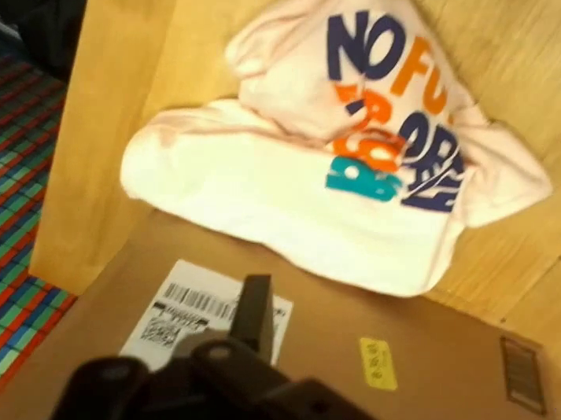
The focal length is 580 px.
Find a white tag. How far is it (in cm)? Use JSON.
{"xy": [193, 306], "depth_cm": 44.2}
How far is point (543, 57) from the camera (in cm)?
42.3
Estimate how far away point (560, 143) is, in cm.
45.7
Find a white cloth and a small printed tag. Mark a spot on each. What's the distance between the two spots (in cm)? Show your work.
White cloth: pixel (346, 167), depth ~ 45.2 cm
Small printed tag: pixel (378, 363), depth ~ 47.9 cm
Gap across the image ~ 16.4 cm
Depth gap = 47.9 - 45.2 = 2.7 cm
Distance = sqrt(gap across the image**2 + depth gap**2) = sqrt(16.4**2 + 2.7**2) = 16.6 cm
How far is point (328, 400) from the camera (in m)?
0.093
